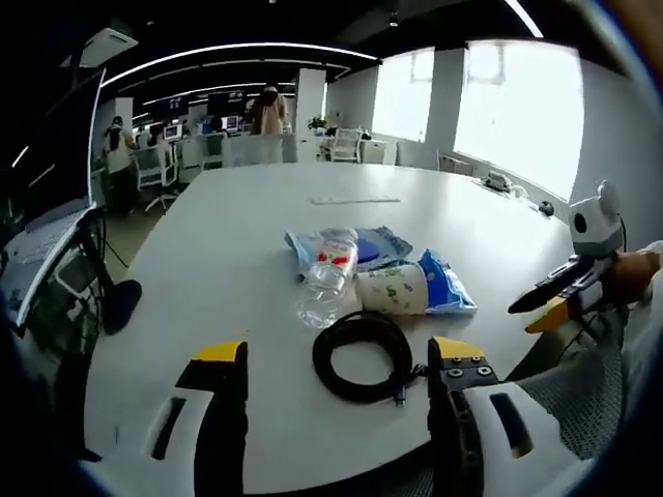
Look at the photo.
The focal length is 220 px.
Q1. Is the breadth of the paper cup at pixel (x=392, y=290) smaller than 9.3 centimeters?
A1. Yes.

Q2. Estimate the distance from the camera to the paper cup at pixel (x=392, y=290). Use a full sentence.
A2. The camera depth at the paper cup at pixel (x=392, y=290) is 25.1 centimeters.

